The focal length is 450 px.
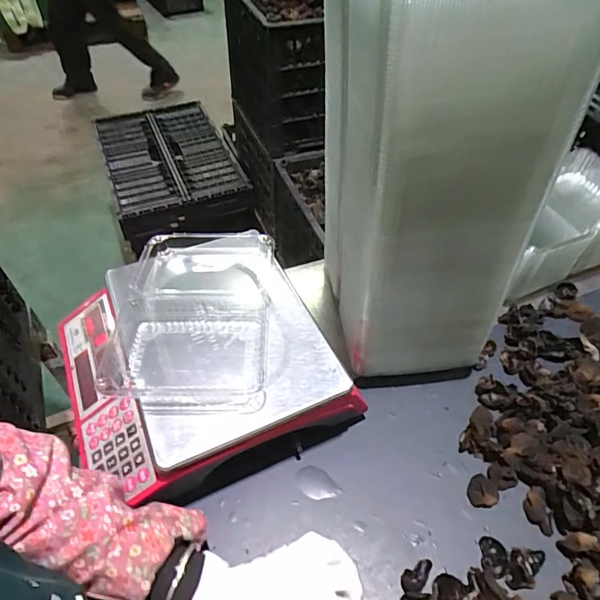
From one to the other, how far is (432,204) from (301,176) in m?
0.73

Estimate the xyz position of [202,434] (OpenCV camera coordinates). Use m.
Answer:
(-0.101, 0.139, 0.459)

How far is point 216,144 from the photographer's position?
5.208 feet

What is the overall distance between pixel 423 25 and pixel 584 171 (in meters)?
0.63

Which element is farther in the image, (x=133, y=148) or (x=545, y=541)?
(x=133, y=148)

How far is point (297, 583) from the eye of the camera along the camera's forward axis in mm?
388

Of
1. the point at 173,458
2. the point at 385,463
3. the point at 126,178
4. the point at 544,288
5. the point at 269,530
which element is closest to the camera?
the point at 173,458

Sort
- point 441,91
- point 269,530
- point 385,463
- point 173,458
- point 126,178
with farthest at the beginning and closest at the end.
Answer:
point 126,178, point 385,463, point 269,530, point 173,458, point 441,91

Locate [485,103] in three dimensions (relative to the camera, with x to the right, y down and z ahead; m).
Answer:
(0.143, -0.152, 0.342)

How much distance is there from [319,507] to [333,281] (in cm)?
31.2

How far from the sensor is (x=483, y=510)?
50.9cm

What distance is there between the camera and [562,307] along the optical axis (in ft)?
2.25

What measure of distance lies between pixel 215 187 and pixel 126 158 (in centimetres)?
39.7

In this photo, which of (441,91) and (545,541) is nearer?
(441,91)

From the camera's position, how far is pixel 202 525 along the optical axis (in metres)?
0.41

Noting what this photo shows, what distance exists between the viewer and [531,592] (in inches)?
18.06

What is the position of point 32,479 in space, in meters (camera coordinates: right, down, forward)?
(-0.211, 0.142, 0.351)

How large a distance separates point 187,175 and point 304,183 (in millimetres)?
577

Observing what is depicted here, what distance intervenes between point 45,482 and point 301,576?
23.4 centimetres

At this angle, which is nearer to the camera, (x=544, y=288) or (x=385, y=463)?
(x=385, y=463)

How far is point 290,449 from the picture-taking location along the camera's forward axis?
545 mm

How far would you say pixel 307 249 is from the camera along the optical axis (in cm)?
116.4

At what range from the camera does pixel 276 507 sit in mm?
511
